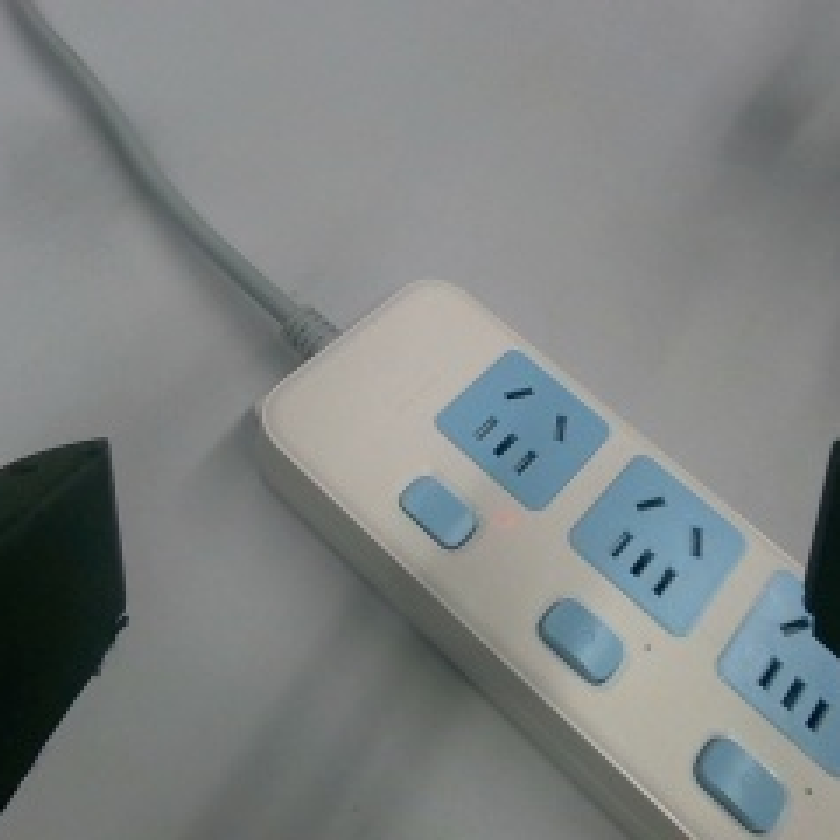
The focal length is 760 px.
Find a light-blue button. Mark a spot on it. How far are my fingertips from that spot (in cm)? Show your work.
Where the fingertips would meet: pixel (460, 470), depth ≈ 11.4 cm
Light-blue button: pixel (582, 638), depth ≈ 16.4 cm
Ahead = object depth - fingertip depth = 16.4 - 11.4 = 5.0 cm
Right of the fingertips ≈ 3.1 cm
Down from the fingertips ≈ 4.0 cm
Total distance = √(ahead² + right² + down²) = √(5.0² + 3.1² + 4.0²) = 7.1 cm
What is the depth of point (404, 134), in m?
0.279
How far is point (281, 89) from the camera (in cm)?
28.1
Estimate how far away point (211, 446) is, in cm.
20.7
